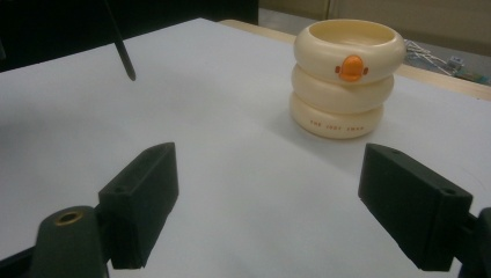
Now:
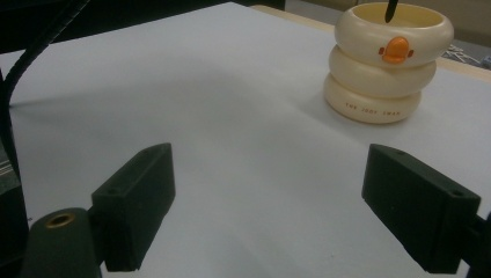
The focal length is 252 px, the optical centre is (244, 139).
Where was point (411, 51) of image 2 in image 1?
[366, 69]
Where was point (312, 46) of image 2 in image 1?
[280, 61]
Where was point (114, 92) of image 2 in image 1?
[75, 120]
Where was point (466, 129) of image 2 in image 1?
[428, 138]
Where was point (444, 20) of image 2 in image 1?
[395, 36]
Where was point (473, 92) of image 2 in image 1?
[433, 99]
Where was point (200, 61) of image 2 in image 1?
[167, 82]
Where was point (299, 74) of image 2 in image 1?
[267, 90]
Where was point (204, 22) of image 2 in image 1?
[172, 40]
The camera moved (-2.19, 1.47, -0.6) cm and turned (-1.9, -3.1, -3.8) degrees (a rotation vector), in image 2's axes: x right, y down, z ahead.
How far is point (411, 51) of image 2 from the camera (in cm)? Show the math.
Same point in image 1: (366, 69)
Lens distortion: small
With the camera's turn undone = (366, 69) rotated by (1.9, 3.1, 3.8) degrees = (389, 67)
Parallax in x = 389 − 411 = -22 px
Pixels from centre = 389 − 244 = 145 px
Depth = (focal length × move right − pixels from centre × move ahead) / parallax = (252 × (-2.19) − 145 × (-0.6)) / (-22) = (-551.88 − (-87)) / (-22) = -464.88 / (-22) = 21.1 cm
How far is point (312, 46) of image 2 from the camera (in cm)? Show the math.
Same point in image 1: (280, 61)
Lens distortion: small
With the camera's turn undone = (280, 61) rotated by (1.9, 3.1, 3.8) degrees = (300, 54)
Parallax in x = 300 − 312 = -12 px
Pixels from centre = 300 − 244 = 56 px
Depth = (focal length × move right − pixels from centre × move ahead) / parallax = (252 × (-2.19) − 56 × (-0.6)) / (-12) = (-551.88 − (-33.6)) / (-12) = -518.28 / (-12) = 43.2 cm
